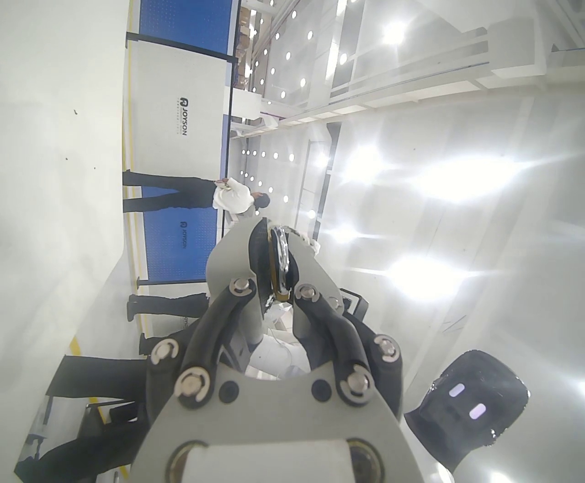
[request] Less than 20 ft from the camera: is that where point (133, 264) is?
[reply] yes
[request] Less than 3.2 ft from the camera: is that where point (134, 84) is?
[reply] no
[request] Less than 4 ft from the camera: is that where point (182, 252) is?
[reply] no
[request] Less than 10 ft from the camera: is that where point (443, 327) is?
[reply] yes
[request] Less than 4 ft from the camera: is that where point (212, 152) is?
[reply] no
